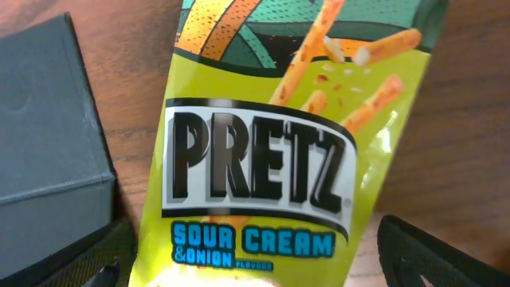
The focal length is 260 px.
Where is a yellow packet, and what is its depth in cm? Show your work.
Pixel: (296, 71)
Opposite edges: (160, 119), (390, 162)
Size in the image = sqrt((390 - 160)^2 + (162 - 119)^2) = 234 px
Actual size ≈ 7.4 cm
Distance = focal length * actual size / size in the image = 260 * 7.4 / 234 = 8.2 cm
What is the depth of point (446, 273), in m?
0.063
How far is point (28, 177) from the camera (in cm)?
13.1
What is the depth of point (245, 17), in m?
0.079
